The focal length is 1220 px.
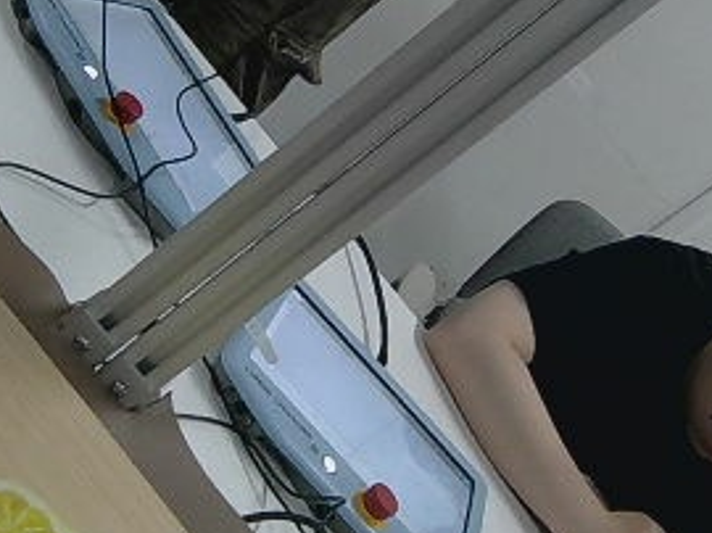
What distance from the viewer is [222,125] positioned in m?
1.223

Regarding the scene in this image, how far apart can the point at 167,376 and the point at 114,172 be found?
417 mm

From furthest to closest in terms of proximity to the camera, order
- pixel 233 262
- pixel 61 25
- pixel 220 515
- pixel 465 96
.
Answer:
pixel 61 25 → pixel 220 515 → pixel 233 262 → pixel 465 96

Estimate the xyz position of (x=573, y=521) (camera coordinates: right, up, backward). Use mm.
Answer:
(226, -264, -1287)

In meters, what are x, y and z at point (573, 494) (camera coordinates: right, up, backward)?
(0.228, -0.238, -1.292)

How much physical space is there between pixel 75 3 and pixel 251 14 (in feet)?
1.740

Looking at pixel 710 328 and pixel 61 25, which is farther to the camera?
pixel 710 328

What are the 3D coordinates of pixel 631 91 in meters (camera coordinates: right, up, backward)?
(0.566, 0.360, -2.481)

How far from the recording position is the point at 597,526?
1.286 m

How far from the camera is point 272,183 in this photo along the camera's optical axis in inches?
25.02

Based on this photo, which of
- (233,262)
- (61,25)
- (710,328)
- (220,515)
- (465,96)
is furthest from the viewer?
(710,328)

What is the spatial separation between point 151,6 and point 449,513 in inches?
23.65

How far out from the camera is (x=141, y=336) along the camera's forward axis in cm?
67.9

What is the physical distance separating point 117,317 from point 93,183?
1.210ft

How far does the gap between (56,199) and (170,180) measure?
0.412 ft

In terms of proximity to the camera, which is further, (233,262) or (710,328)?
(710,328)

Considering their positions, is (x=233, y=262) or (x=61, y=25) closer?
(x=233, y=262)

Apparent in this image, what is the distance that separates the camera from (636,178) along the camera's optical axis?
8.312 ft

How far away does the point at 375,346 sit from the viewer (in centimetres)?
127.4

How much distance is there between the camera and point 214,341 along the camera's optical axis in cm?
67.1

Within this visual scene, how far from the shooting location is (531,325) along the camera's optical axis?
139.0 centimetres

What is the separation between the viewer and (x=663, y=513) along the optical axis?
145.1cm

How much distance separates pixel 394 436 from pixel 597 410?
1.239 feet
